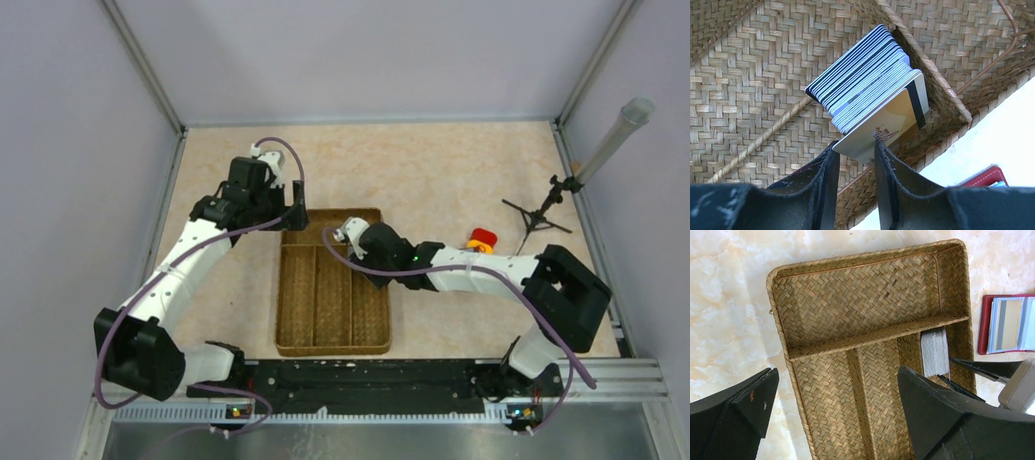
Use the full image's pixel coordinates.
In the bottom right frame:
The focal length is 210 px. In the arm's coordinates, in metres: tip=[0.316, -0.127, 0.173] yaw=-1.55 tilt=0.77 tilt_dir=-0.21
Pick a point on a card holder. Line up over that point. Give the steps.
Card holder: pixel (1009, 323)
Going straight down, the gripper lands at: (818, 351)
Gap right in the picture ≈ 0.341 m
Gap up in the picture ≈ 0.032 m
Picture right, in the arm's axes = (cos(yaw), sin(yaw)) = (cos(-1.55), sin(-1.55)) = (0.021, -1.000)
Picture up, in the arm's axes = (-sin(yaw), cos(yaw)) = (1.000, 0.021)
Move = gap right × picture right + gap up × picture up = 0.341 × (0.021, -1.000) + 0.032 × (1.000, 0.021) = (0.039, -0.340) m
Goal = tip + move = (0.316, -0.127) + (0.039, -0.340) = (0.355, -0.467) m
Length of the move = √(0.039² + (-0.340)²) = 0.342 m
Already lined up (within 0.02 m)? 0.342 ≥ 0.02, so no
